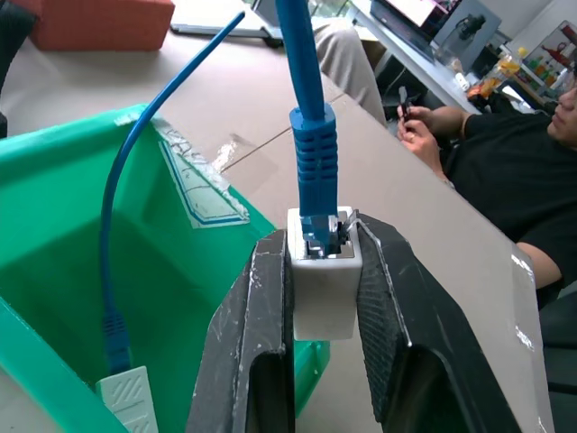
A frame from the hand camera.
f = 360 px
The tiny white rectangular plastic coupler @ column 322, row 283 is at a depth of 8.8 centimeters.
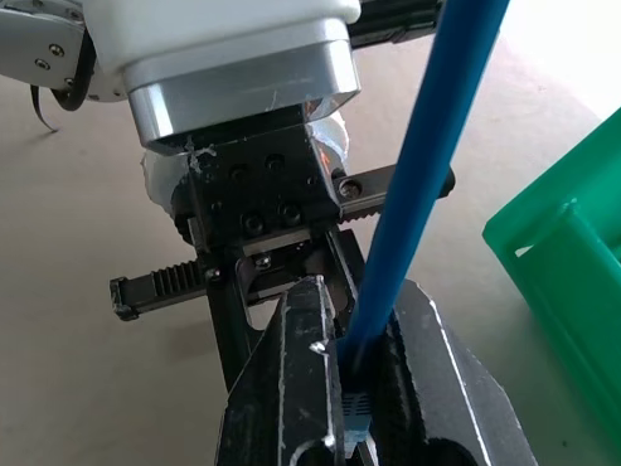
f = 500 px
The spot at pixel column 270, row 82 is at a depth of 9.5 centimeters.
